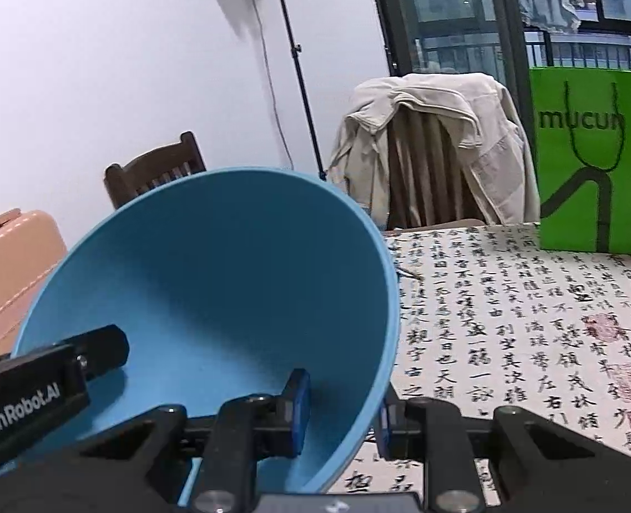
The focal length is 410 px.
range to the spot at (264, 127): 1.924 m
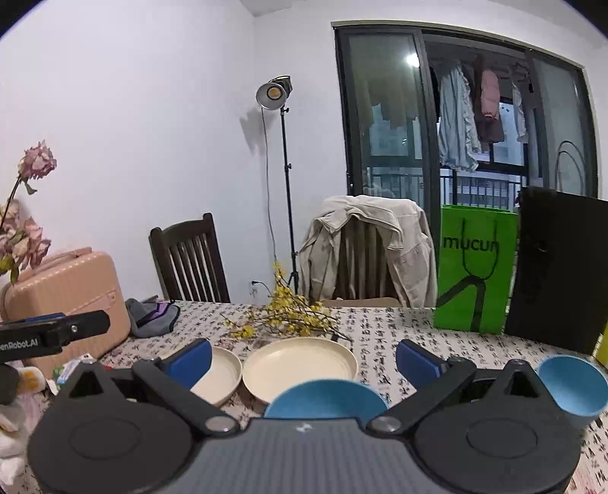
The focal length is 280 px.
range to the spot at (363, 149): 1.928 m
